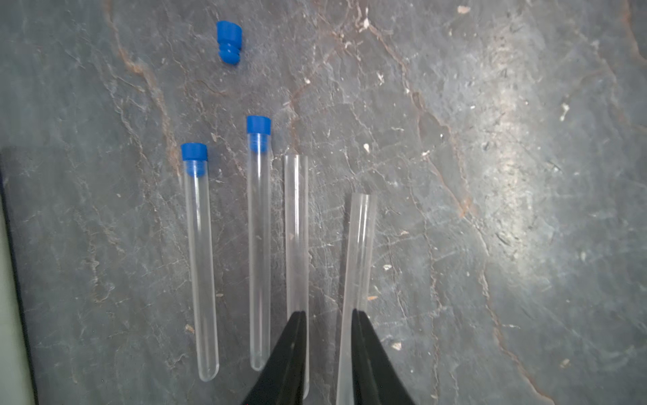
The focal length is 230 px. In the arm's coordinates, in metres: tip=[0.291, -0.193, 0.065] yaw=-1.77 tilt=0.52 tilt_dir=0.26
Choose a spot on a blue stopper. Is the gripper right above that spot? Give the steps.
Blue stopper: pixel (230, 32)
Going straight down, the gripper lands at: (347, 279)
Offset right in the image ~ -0.075 m
Offset up in the image ~ 0.151 m
Image right, in the arm's axes = (cos(yaw), sin(yaw)) = (cos(-1.77), sin(-1.77)) = (-0.198, -0.980)
Image up, in the arm's axes = (-sin(yaw), cos(yaw)) = (0.980, -0.198)
Move = offset right * image right + offset up * image up = -0.075 * (-0.198, -0.980) + 0.151 * (0.980, -0.198) = (0.163, 0.044) m
New position = tip + move = (0.291, -0.193) + (0.163, 0.044) = (0.454, -0.149) m
Distance to move = sqrt(0.163**2 + 0.044**2) = 0.169 m
Lined up (within 0.02 m)? 0.169 >= 0.02, so no
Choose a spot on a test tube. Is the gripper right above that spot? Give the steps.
Test tube: pixel (194, 151)
Going straight down, the gripper lands at: (347, 279)
Offset right in the image ~ -0.105 m
Offset up in the image ~ 0.080 m
Image right, in the arm's axes = (cos(yaw), sin(yaw)) = (cos(-1.77), sin(-1.77)) = (-0.198, -0.980)
Image up, in the arm's axes = (-sin(yaw), cos(yaw)) = (0.980, -0.198)
Move = offset right * image right + offset up * image up = -0.105 * (-0.198, -0.980) + 0.080 * (0.980, -0.198) = (0.099, 0.087) m
New position = tip + move = (0.291, -0.193) + (0.099, 0.087) = (0.390, -0.106) m
Distance to move = sqrt(0.099**2 + 0.087**2) = 0.132 m
Lined up (within 0.02 m)? 0.132 >= 0.02, so no
